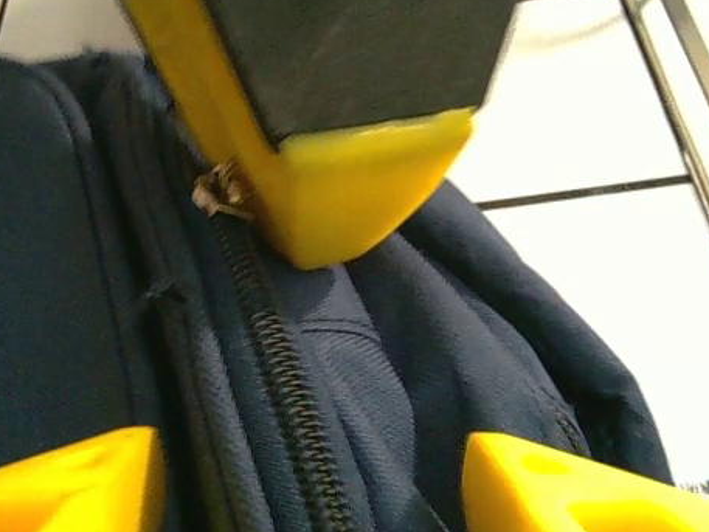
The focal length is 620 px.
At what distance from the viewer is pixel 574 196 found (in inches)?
9.02

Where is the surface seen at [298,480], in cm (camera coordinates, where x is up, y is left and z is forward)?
(-2.9, 0.8, 8.3)

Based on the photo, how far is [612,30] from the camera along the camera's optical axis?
10.11 inches

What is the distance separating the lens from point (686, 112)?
0.236 m

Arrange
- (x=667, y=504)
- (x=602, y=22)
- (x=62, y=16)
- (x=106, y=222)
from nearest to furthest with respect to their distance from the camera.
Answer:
(x=667, y=504) < (x=106, y=222) < (x=602, y=22) < (x=62, y=16)

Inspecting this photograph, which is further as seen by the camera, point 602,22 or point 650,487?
point 602,22

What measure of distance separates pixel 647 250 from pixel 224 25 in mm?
186

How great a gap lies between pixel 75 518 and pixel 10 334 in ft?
0.191

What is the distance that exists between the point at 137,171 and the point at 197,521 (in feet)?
0.213

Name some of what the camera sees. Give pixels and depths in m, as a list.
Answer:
- zipper (290, 393): 0.089 m

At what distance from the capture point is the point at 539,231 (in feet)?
0.733

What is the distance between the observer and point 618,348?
20.4 cm

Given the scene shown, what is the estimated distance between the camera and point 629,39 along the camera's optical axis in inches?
10.01

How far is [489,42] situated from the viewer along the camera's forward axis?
93 mm

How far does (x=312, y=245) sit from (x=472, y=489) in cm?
4.6

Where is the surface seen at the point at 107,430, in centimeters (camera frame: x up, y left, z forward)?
(-2.7, 4.1, 10.0)

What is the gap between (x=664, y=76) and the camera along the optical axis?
24.4 centimetres

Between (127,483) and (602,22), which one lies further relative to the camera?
(602,22)
